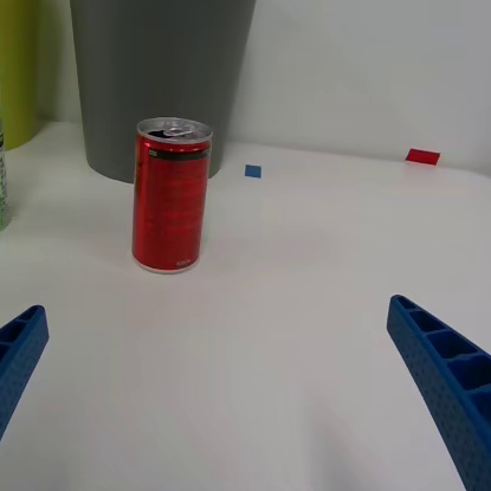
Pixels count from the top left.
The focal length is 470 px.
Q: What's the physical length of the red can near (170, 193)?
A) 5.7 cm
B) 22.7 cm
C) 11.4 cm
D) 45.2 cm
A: C
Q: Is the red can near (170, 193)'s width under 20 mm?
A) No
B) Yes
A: A
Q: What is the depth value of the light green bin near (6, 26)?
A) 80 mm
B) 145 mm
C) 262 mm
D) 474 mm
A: D
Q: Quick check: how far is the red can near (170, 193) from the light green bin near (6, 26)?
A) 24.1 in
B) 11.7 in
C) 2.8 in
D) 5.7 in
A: B
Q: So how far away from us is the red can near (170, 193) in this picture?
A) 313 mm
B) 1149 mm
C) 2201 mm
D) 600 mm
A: A
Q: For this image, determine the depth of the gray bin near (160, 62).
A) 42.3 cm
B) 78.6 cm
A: A
